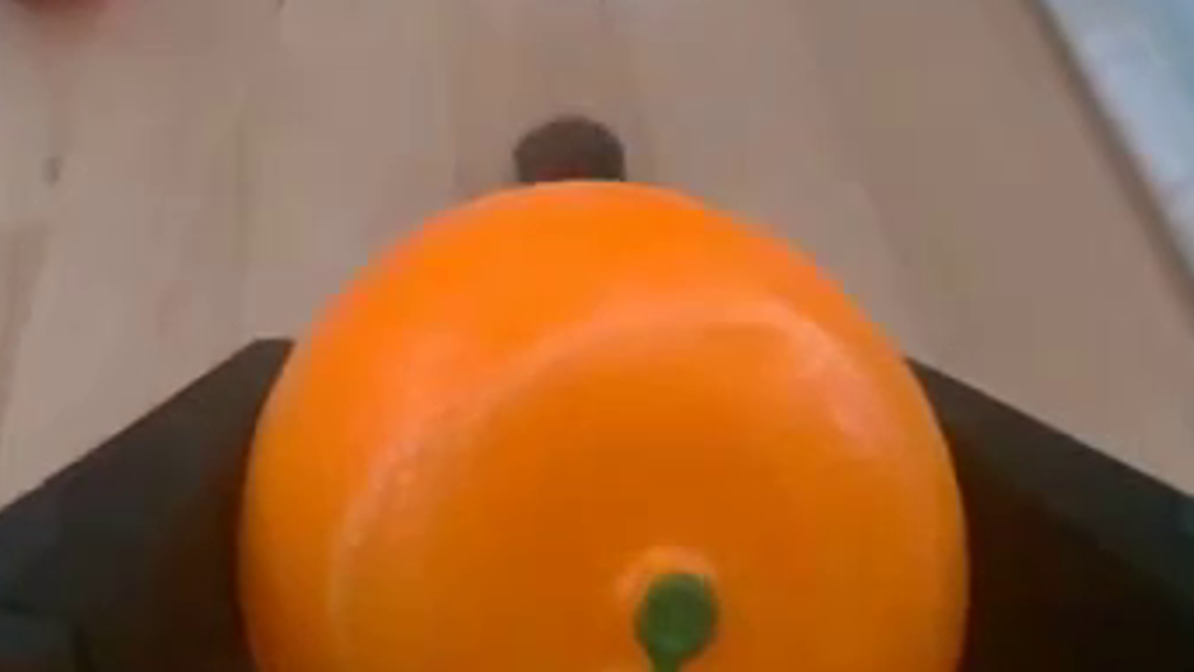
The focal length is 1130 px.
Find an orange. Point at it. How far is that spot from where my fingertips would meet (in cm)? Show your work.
Where the fingertips would meet: pixel (587, 405), depth ≈ 10.9 cm
Orange: pixel (600, 421), depth ≈ 6.6 cm
Ahead = object depth − fingertip depth = 6.6 − 10.9 = -4.3 cm
Right of the fingertips ≈ -0.3 cm
Down from the fingertips ≈ -0.6 cm
Total distance = √(ahead² + right² + down²) = √((-4.3)² + (-0.3)² + (-0.6)²) = 4.4 cm
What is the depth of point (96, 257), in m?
0.25
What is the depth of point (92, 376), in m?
0.23
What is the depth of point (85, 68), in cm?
28.9
